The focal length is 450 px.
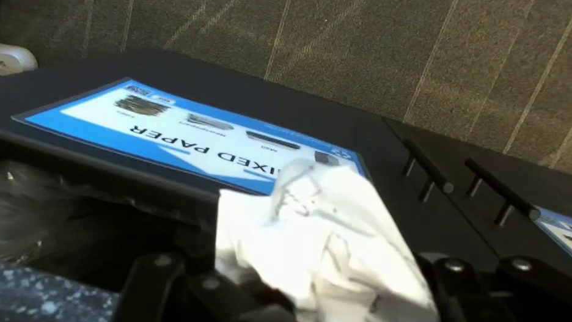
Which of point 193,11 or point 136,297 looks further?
point 193,11

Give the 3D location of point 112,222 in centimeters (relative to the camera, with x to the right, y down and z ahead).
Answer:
(-15.7, 5.6, 39.8)

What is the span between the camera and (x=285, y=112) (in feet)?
2.15

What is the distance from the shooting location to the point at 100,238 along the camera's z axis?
42.0 cm

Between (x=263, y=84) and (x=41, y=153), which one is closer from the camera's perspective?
(x=41, y=153)

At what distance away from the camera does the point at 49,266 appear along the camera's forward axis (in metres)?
0.39

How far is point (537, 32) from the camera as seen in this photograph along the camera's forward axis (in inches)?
35.79

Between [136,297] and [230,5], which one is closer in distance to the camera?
[136,297]

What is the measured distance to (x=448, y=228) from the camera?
1.282 ft

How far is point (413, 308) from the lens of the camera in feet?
0.40

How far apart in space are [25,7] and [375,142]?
77.8cm

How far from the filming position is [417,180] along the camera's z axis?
1.663 ft

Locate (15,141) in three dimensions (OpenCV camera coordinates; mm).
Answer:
(-183, -13, 296)

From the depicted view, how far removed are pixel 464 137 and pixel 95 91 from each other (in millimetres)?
783

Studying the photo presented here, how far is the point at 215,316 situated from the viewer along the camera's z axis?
0.10 meters

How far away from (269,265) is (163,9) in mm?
886

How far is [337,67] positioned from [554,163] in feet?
1.68

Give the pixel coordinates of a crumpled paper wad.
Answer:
(325, 260)
